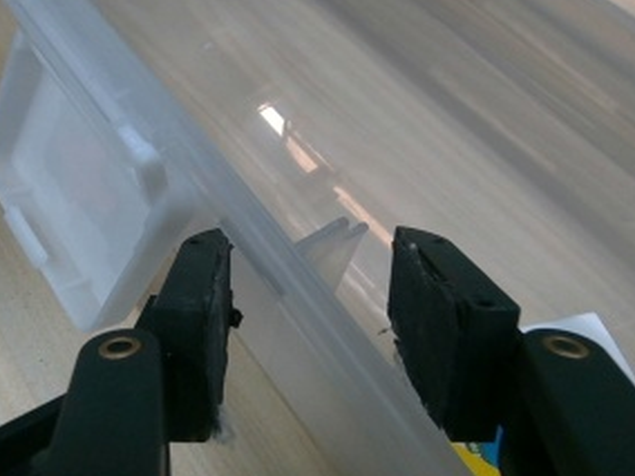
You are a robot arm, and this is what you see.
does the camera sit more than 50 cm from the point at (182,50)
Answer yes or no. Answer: no
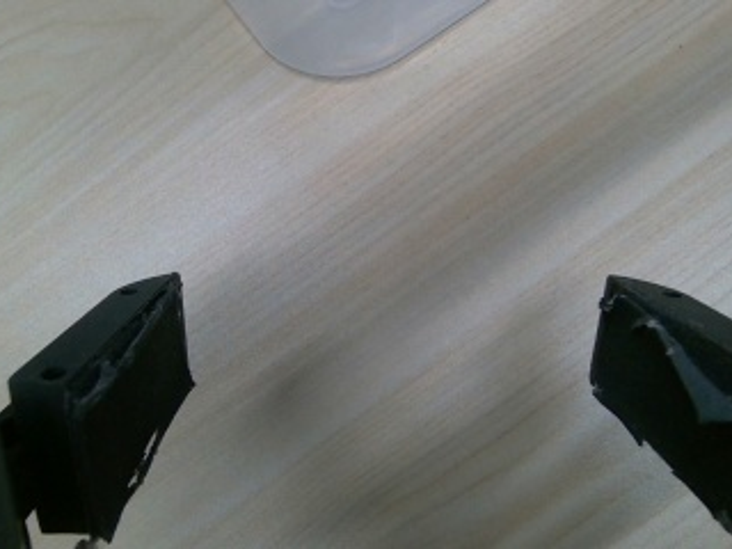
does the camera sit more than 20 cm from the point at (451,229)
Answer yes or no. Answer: no
